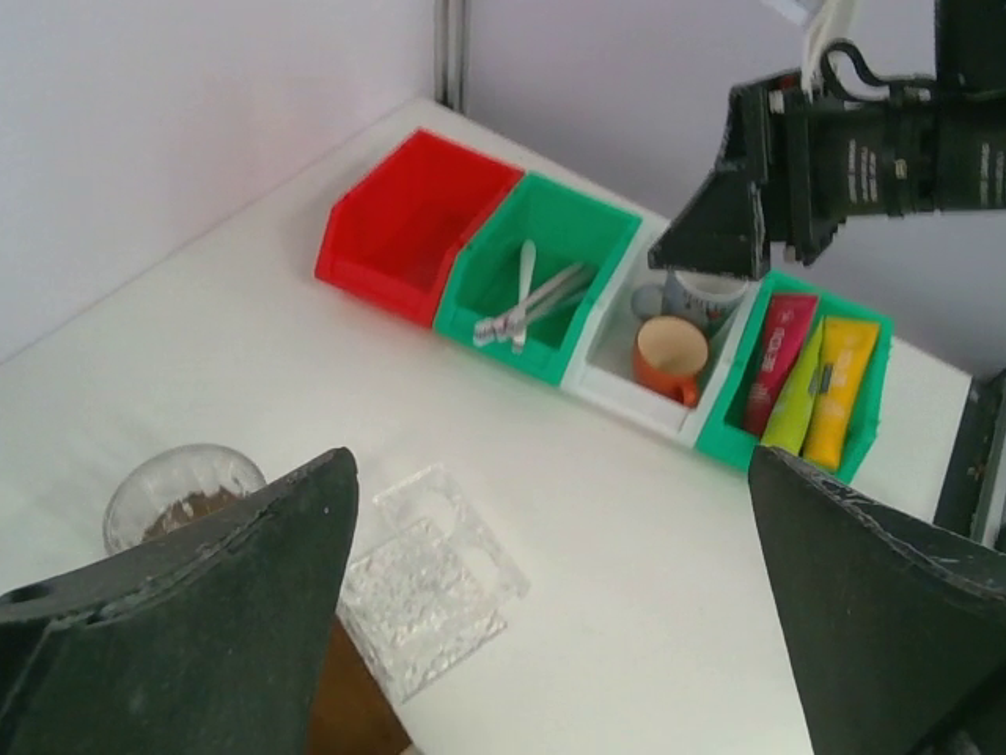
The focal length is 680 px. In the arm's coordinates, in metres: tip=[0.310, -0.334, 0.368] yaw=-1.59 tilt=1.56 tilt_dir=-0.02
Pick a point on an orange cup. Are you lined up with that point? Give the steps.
Orange cup: pixel (671, 353)
Spot straight below the gripper: below the picture
Error right in the picture ~ 0.136 m
Error up in the picture ~ 0.293 m
Picture right, in the arm's axes = (cos(yaw), sin(yaw)) = (cos(-1.59), sin(-1.59)) = (-0.019, -1.000)
Picture up, in the arm's axes = (-sin(yaw), cos(yaw)) = (1.000, -0.019)
Move = error right * picture right + error up * picture up = 0.136 * (-0.019, -1.000) + 0.293 * (1.000, -0.019) = (0.290, -0.142) m
New position = tip + move = (0.310, -0.334) + (0.290, -0.142) = (0.600, -0.476) m
Length of the move = sqrt(0.290**2 + (-0.142)**2) = 0.323 m
Lined up (within 0.02 m)? 0.323 >= 0.02, so no
